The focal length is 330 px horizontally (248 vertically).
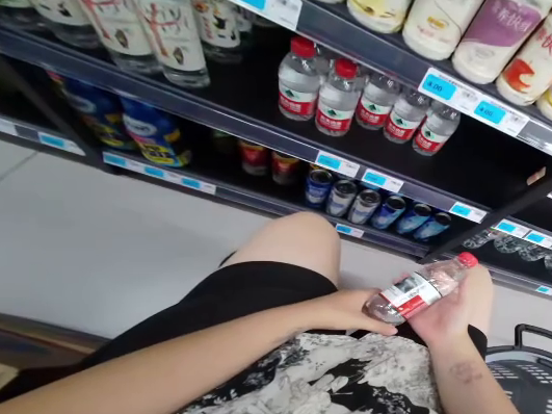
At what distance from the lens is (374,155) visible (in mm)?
1157

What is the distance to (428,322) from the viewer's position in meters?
0.40

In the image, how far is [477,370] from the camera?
302 millimetres

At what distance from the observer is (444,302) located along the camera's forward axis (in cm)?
40.5

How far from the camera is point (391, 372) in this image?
1.047 ft

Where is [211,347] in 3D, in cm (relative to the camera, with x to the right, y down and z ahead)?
(-5.6, 16.3, 33.1)

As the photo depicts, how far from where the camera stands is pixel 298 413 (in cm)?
25.3

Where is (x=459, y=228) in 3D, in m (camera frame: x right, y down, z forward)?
(0.437, 0.058, 0.791)

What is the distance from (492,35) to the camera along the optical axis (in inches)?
14.08

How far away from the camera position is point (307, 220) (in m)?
0.59

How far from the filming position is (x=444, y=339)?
0.36 metres
